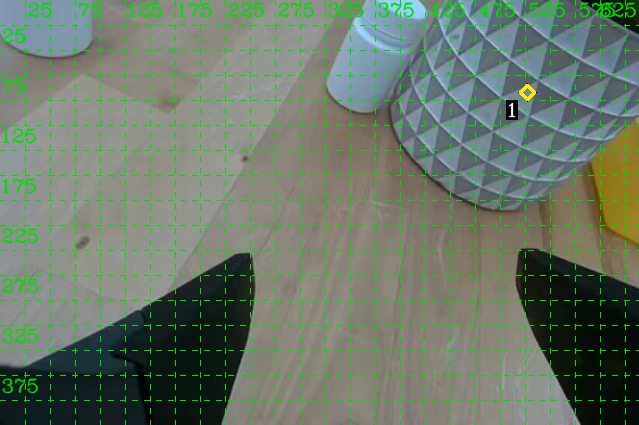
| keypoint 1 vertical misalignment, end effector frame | 27 millimetres up |
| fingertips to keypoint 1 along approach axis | 121 millimetres |
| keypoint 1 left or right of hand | right |
